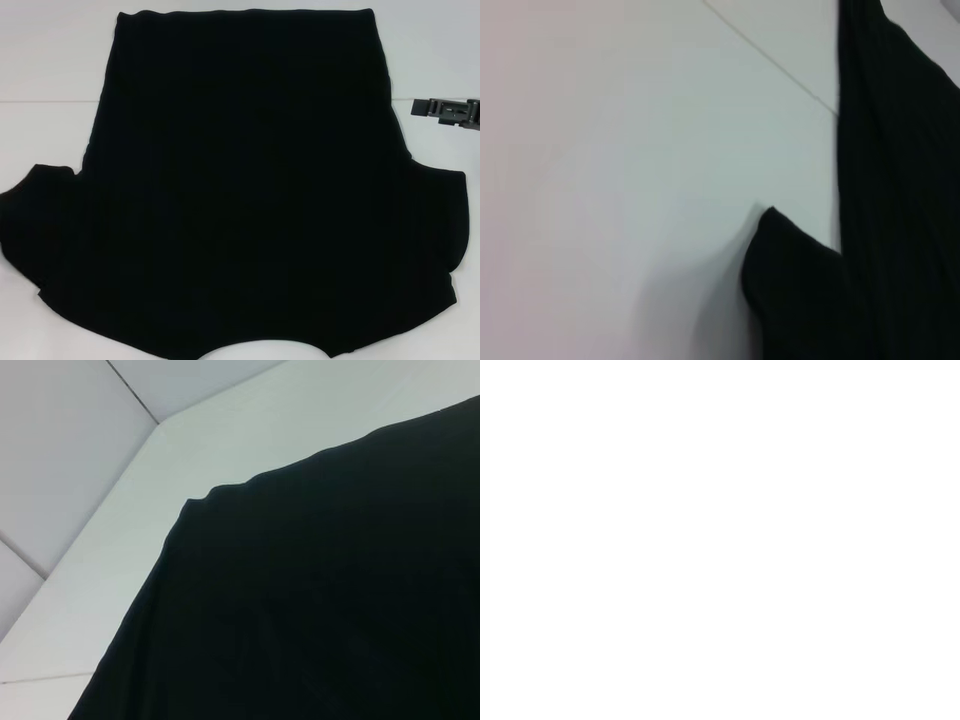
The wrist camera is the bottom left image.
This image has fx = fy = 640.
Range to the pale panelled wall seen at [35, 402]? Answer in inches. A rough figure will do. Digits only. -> 41
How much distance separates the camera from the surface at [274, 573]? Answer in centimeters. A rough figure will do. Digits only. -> 59
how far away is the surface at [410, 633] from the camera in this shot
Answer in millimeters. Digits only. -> 432
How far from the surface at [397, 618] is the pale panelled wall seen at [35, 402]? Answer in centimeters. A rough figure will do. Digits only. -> 79
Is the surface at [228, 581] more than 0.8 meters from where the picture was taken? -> nope
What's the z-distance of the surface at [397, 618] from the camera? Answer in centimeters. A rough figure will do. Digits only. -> 45
